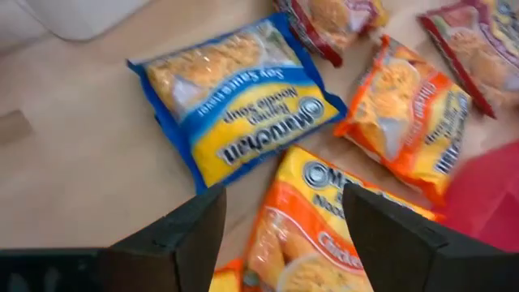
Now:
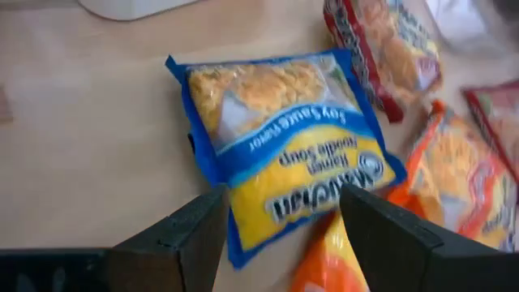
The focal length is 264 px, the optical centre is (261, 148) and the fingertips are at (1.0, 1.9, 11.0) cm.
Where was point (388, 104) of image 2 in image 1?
[327, 51]
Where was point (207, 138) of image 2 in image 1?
[168, 114]
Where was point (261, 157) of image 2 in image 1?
[209, 120]
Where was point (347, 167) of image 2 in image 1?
[287, 113]
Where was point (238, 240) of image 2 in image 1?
[203, 181]
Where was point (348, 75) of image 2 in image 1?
[286, 35]
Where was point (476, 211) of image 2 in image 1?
[416, 127]
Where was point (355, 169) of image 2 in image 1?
[295, 114]
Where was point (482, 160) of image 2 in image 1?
[424, 81]
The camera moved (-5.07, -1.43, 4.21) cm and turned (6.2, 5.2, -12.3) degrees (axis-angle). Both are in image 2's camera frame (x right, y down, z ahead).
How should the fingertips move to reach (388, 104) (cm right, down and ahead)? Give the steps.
In image 1: (327, 51)
Lens distortion: small
Without the rotation = (327, 51) rotated by (-6.2, -5.2, 12.3) degrees = (316, 97)
Disparity in x = 316 - 388 = -72 px
Pixels from centre = 316 - 261 = 55 px
Depth = (focal length × move right - pixels from centre × move ahead) / disparity = (264 × (-5.07) - 55 × 4.21) / (-72) = (-1338.48 - 231.55) / (-72) = -1570.03 / (-72) = 21.8 cm
Right of the camera = (x - centre x) × depth / focal length = (388 - 261) × 21.8 / 264 = 10.5 cm
Down from the camera = (y - centre y) × depth / focal length = (104 - 148) × 21.8 / 264 = -3.6 cm
Offset = (right, down, depth) - fingertips = (10.5, -3.6, 21.8) - (1.0, 1.9, 11.0) = (9.5, -5.5, 10.8) cm
Between the fingers? no
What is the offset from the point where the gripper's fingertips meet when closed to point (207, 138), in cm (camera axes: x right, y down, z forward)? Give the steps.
In image 1: (168, 114)
Lens distortion: small
Without the rotation = (168, 114) rotated by (-6.2, -5.2, 12.3) degrees = (148, 120)
Disparity in x = 148 - 207 = -59 px
Pixels from centre = 148 - 261 = -113 px
Depth = (focal length × move right - pixels from centre × move ahead) / disparity = (264 × (-5.07) - (-113) × 4.21) / (-59) = (-1338.48 - (-475.73)) / (-59) = -862.75 / (-59) = 14.6 cm
Right of the camera = (x - centre x) × depth / focal length = (207 - 261) × 14.6 / 264 = -3.0 cm
Down from the camera = (y - centre y) × depth / focal length = (138 - 148) × 14.6 / 264 = -0.6 cm
Offset = (right, down, depth) - fingertips = (-3.0, -0.6, 14.6) - (1.0, 1.9, 11.0) = (-4.0, -2.5, 3.6) cm
Between the fingers? no
